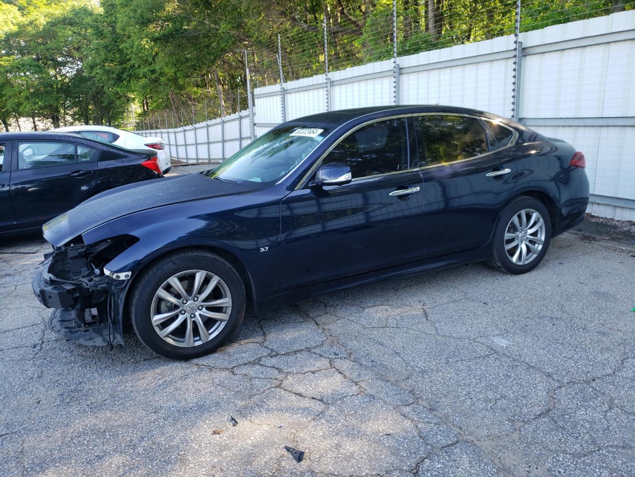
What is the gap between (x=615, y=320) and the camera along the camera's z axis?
13.6 feet

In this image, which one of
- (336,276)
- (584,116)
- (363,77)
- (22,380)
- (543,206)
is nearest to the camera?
(22,380)

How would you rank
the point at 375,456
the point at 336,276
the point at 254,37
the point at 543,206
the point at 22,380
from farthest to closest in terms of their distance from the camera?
the point at 254,37
the point at 543,206
the point at 336,276
the point at 22,380
the point at 375,456

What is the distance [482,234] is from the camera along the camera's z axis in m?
4.89

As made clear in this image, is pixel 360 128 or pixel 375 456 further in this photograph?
pixel 360 128

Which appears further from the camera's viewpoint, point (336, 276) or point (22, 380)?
point (336, 276)

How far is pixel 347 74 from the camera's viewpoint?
11289mm

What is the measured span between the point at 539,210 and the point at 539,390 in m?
2.42

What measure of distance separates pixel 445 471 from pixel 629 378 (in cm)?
156

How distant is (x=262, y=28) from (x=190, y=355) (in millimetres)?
22890

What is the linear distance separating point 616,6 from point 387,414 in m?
6.85

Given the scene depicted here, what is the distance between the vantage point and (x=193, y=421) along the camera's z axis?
301 centimetres

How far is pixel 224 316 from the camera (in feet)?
12.4

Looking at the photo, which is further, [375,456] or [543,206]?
[543,206]

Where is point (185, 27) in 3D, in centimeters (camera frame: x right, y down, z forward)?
(-742, -1190, 2973)

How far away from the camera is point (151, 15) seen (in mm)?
29188

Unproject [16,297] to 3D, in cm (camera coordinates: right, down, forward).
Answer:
(-302, 59, 528)

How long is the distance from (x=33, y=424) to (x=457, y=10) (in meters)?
11.9

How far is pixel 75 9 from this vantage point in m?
46.4

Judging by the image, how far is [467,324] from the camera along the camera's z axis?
4.18 meters

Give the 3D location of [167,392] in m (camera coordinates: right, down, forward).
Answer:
(-0.95, 0.97, 3.32)

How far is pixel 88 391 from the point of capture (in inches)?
133

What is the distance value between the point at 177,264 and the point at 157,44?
30.1 metres
